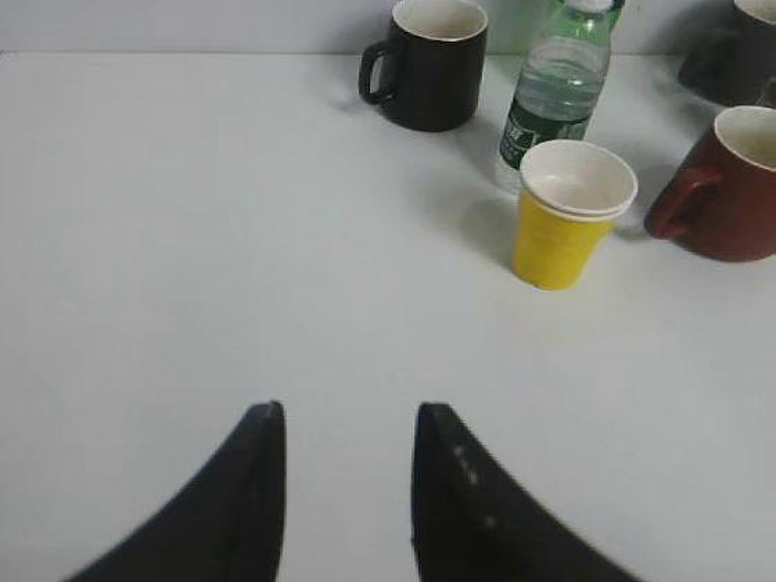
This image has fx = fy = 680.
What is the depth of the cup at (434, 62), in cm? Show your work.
True size ~ 10.2 cm
Edge pixels: (365, 52), (482, 70)
Size in the image = sqrt((482 - 365)**2 + (70 - 52)**2) = 118 px
Distance = focal length * true size / size in the image = 680 * 10.2 / 118 = 58.8 cm
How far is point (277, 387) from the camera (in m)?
0.405
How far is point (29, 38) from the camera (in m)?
0.647
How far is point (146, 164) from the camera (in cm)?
54.8
